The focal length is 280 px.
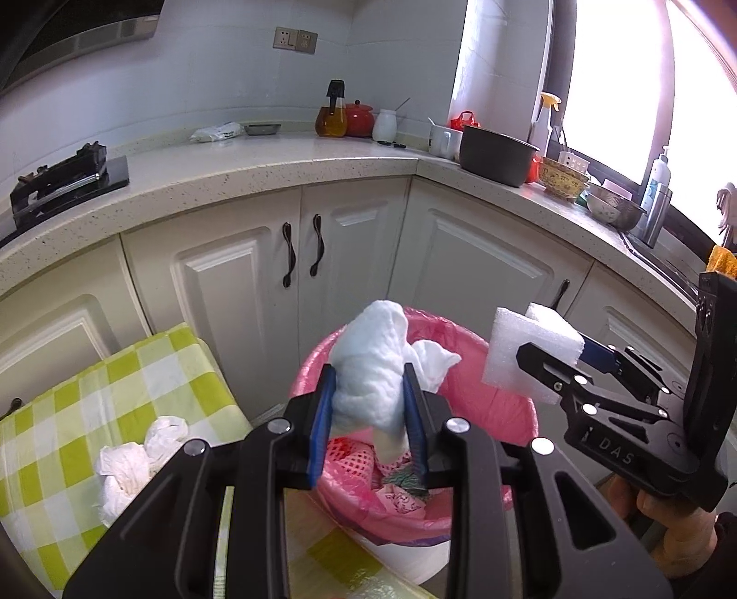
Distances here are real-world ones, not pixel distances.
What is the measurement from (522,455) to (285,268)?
0.493 meters

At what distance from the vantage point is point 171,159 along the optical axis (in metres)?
0.385

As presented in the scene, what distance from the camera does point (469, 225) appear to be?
1.900 ft

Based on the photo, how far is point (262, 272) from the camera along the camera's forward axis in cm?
47.0

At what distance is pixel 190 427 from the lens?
24.2 centimetres

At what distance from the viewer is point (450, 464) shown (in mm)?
66

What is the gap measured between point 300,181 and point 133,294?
298 millimetres

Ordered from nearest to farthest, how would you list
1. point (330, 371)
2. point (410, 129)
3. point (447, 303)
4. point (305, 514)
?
1. point (330, 371)
2. point (305, 514)
3. point (447, 303)
4. point (410, 129)

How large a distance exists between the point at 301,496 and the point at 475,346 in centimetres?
25.0

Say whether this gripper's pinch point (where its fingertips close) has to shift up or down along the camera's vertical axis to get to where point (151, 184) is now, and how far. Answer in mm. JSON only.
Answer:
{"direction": "up", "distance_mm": 178}

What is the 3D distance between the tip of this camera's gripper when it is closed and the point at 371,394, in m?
0.027

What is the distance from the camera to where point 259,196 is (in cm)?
38.3

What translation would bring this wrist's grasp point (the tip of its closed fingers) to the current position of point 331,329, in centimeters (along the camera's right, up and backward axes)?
(-9.1, -3.1, -59.0)

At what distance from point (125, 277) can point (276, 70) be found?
86.9 cm

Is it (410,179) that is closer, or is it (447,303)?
(410,179)

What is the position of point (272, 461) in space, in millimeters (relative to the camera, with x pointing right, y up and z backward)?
(-24, -41, -62)

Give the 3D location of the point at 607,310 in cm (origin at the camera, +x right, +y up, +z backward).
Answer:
(47.4, -1.5, -41.2)

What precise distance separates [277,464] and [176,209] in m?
0.331

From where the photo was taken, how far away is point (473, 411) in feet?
1.105

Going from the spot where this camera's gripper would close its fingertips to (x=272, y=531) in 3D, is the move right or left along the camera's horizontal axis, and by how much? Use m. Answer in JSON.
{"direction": "left", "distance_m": 0.019}

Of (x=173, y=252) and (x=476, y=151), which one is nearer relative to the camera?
(x=173, y=252)

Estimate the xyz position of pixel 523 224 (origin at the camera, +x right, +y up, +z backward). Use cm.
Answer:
(30.8, 15.5, -48.3)

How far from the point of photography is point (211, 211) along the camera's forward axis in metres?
0.336

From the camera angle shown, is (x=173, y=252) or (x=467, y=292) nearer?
(x=173, y=252)

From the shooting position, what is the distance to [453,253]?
63.2 cm

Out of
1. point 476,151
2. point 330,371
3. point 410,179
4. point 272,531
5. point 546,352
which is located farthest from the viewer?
point 410,179

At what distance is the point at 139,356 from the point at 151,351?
2.1cm
